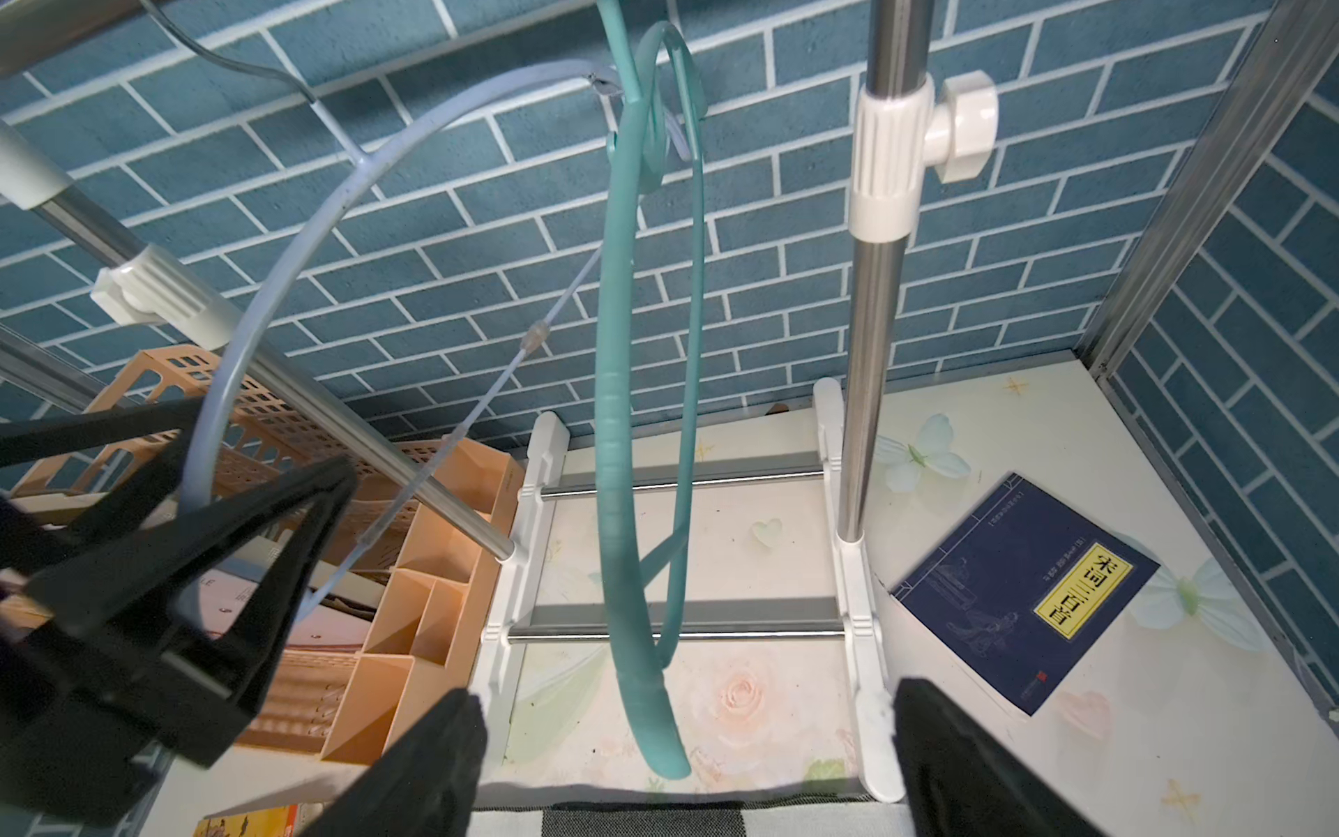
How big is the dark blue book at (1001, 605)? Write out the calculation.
Actual size ≈ 18.3 cm
Endpoints: (958, 655), (1079, 515)
Apparent size = √((1079 - 958)² + (655 - 515)²) = 185 px
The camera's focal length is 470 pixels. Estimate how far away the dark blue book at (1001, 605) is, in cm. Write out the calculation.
Depth = focal length × actual size / apparent size = 470 × 18.3 / 185 = 46.5 cm
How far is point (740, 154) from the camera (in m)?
0.40
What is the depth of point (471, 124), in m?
0.37
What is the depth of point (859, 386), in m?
0.28
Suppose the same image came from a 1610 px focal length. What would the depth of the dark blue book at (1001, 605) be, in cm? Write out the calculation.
Depth = focal length × actual size / apparent size = 1610 × 18.3 / 185 = 159.3 cm
